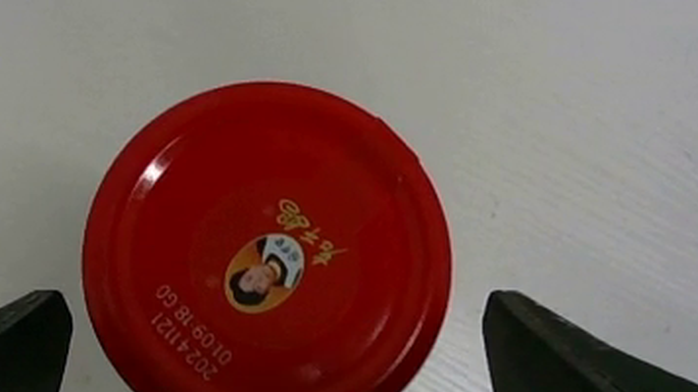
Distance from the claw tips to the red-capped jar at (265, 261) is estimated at 1.8 centimetres.
